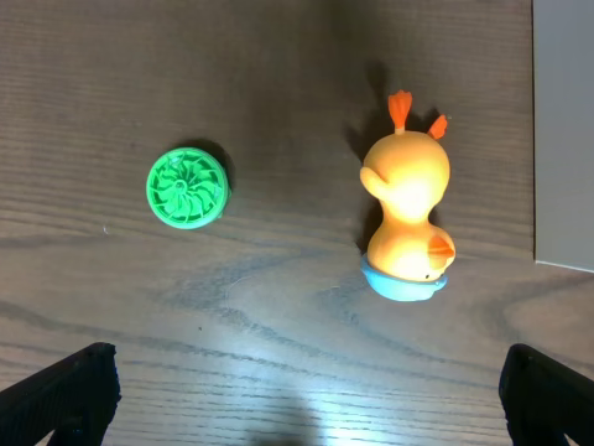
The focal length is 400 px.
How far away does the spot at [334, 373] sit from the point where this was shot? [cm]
28.1 cm

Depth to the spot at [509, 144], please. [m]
0.280 m

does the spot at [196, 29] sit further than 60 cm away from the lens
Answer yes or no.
No

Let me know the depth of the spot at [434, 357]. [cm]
28.0 cm

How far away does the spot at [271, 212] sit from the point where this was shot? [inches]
11.1 in

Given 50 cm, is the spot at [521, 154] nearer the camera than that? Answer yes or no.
Yes

